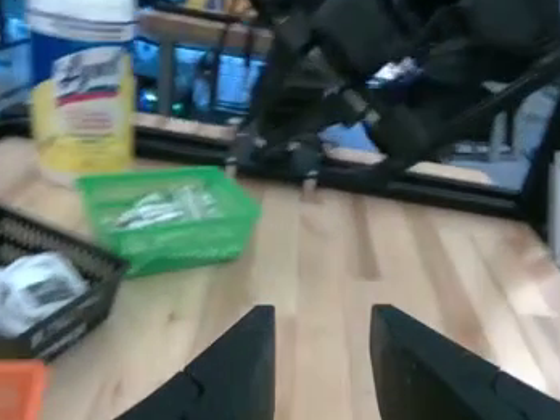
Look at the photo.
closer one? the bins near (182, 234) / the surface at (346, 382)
Pretty sure it's the surface at (346, 382).
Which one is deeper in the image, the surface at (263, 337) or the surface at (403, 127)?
Looks like the surface at (403, 127).
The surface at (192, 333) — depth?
Roughly 41.5 centimetres.
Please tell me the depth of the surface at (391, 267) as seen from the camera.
56.1 centimetres, roughly.
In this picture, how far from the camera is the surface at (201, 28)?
186.2 centimetres or so.
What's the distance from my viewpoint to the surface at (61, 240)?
Around 41.9 centimetres.
